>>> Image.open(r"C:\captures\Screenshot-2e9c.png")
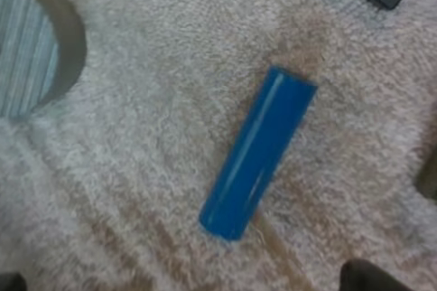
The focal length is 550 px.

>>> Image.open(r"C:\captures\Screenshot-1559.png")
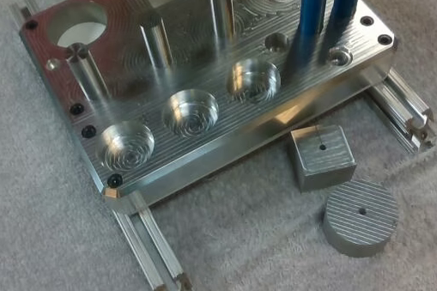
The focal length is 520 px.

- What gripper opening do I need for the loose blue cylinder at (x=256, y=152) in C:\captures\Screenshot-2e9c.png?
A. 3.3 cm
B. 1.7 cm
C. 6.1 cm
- B. 1.7 cm
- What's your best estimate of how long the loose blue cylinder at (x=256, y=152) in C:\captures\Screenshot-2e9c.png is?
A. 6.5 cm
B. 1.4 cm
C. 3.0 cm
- A. 6.5 cm
